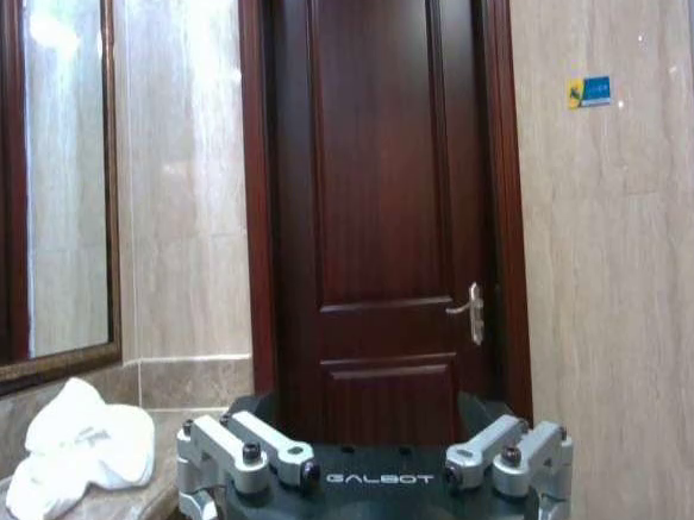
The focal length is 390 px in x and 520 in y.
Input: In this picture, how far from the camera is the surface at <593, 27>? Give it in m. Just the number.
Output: 1.2
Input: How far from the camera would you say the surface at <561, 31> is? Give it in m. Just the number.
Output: 1.2
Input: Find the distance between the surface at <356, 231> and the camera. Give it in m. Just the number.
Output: 1.3
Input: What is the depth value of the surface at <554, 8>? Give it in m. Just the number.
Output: 1.2
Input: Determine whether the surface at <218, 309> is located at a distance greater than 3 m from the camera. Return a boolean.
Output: False
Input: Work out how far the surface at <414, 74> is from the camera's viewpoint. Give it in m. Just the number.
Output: 1.3
